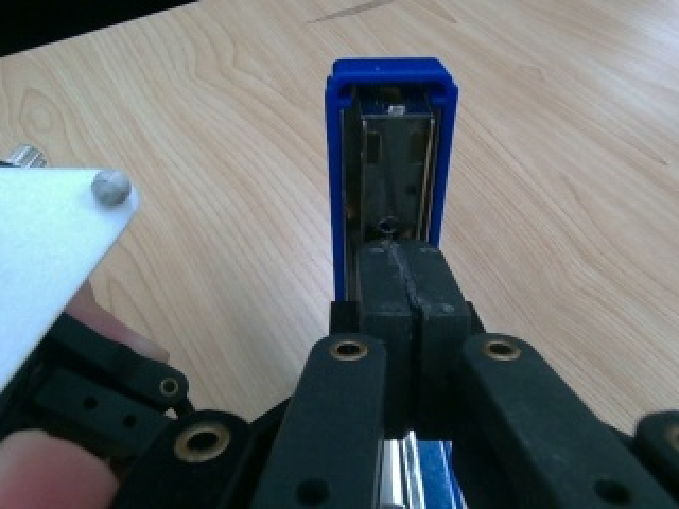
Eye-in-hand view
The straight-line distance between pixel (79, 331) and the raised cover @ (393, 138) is 92 millimeters.
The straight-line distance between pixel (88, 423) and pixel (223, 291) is 101 millimeters.
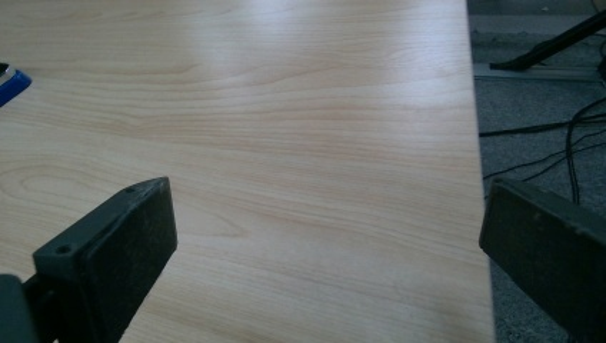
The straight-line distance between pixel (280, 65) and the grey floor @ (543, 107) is 1133 millimeters.
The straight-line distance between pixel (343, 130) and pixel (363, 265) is 80 millimeters.
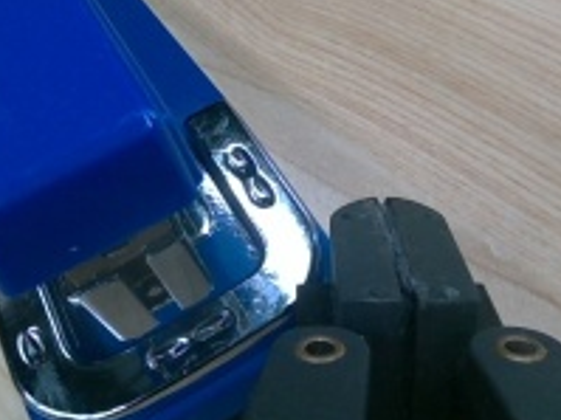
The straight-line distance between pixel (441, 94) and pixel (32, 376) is 96 millimeters.
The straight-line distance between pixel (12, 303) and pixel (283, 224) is 48 millimeters.
